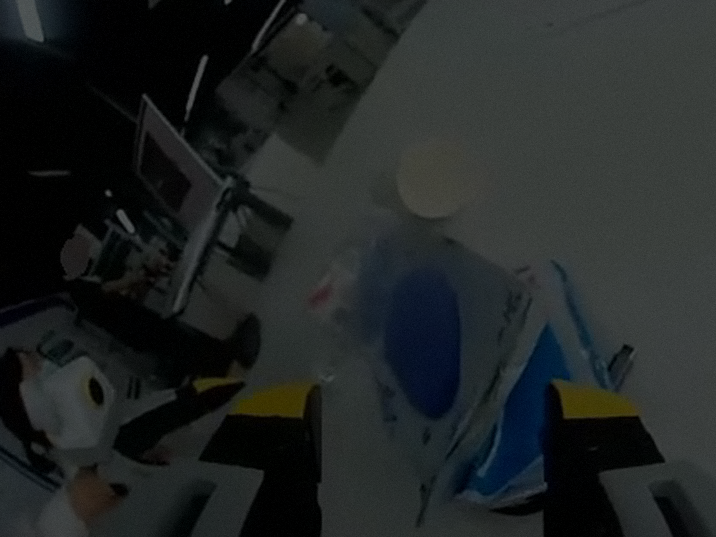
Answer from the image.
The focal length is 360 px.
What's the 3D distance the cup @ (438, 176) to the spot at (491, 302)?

My estimate is 18.0 centimeters.

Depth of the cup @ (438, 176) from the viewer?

Roughly 29.0 centimeters from the viewpoint.

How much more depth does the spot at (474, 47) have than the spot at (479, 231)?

My estimate is 17.6 centimeters.

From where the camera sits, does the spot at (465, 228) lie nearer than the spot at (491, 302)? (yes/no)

No

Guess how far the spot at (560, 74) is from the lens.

The camera is 26.6 centimeters from the spot at (560, 74).

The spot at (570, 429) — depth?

About 7.5 centimeters.

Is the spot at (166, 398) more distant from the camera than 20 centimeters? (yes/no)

Yes

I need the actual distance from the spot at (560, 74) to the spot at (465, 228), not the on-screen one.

~17.8 centimeters

